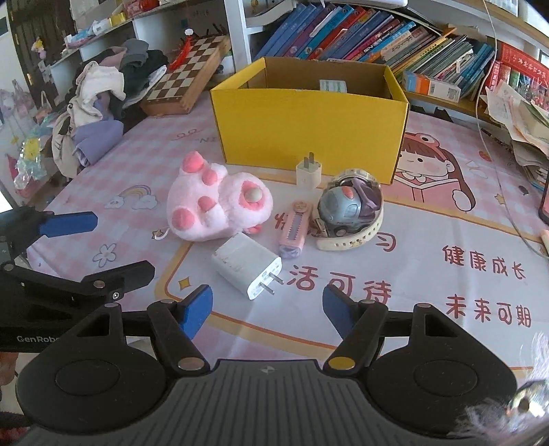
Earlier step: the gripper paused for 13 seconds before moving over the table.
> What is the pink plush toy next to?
The pink plush toy is next to a white roll-shaped object on the table.
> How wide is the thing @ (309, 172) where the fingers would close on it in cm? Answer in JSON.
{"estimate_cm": 3.2}
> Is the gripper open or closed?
It's open
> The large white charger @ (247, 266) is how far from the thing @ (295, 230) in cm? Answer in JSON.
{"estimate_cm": 6.7}
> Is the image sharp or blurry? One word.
Sharp
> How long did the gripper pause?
13 seconds
